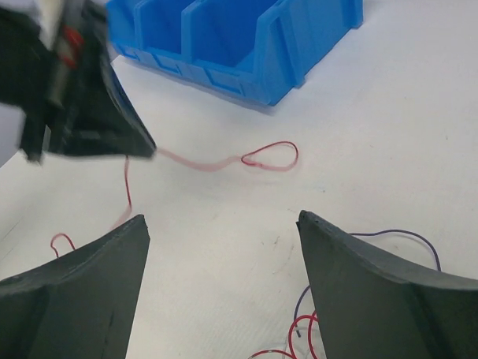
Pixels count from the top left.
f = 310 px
Distance between end-effector fingertips and the blue plastic bin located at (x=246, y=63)? Use a full sentence.
The distance separating the blue plastic bin from the fingertips is 403 mm.
